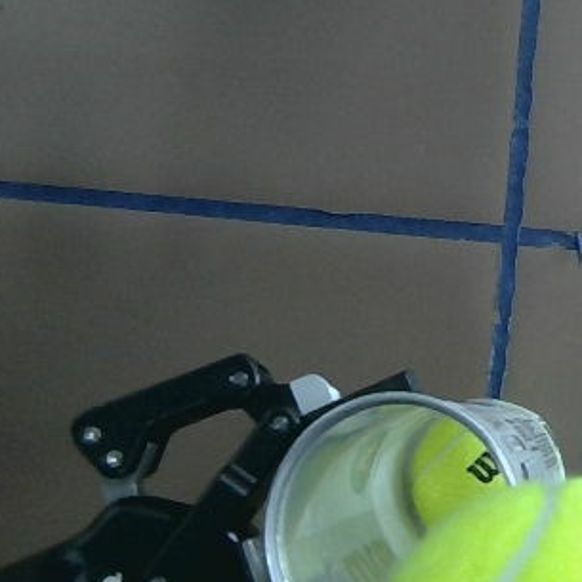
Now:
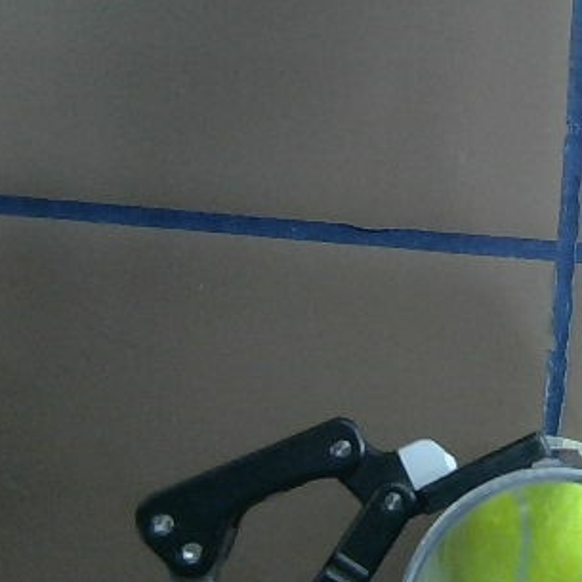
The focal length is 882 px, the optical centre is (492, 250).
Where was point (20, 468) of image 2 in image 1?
[36, 420]
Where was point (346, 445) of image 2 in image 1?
[244, 376]
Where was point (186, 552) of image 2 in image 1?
[109, 457]
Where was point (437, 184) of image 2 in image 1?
[398, 174]
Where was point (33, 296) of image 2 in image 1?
[50, 271]
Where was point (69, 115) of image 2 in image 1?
[83, 113]
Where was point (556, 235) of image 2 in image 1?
[502, 220]
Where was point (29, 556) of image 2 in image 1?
[42, 496]
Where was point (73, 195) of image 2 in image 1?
[85, 183]
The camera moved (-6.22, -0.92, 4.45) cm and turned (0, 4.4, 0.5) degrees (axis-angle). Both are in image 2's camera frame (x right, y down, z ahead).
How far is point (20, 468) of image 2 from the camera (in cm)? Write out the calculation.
Same point in image 1: (36, 420)
Lens distortion: small
With the camera's turn undone = (36, 420) rotated by (0, -4.4, -0.5) degrees = (-52, 432)
Shift in x = -52 - 20 = -72 px
Pixels from centre = -52 - 492 = -544 px
Depth = (focal length * move right - pixels from centre * move ahead) / shift = (882 * (-6.22) - (-544) * 4.45) / (-72) = (-5486.04 - (-2420.8)) / (-72) = -3065.24 / (-72) = 42.6 cm
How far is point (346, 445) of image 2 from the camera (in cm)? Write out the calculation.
Same point in image 1: (244, 376)
Lens distortion: small
With the camera's turn undone = (244, 376) rotated by (0, -4.4, -0.5) degrees = (170, 382)
Shift in x = 170 - 346 = -176 px
Pixels from centre = 170 - 492 = -322 px
Depth = (focal length * move right - pixels from centre * move ahead) / shift = (882 * (-6.22) - (-322) * 4.45) / (-176) = (-5486.04 - (-1432.9)) / (-176) = -4053.14 / (-176) = 23.0 cm
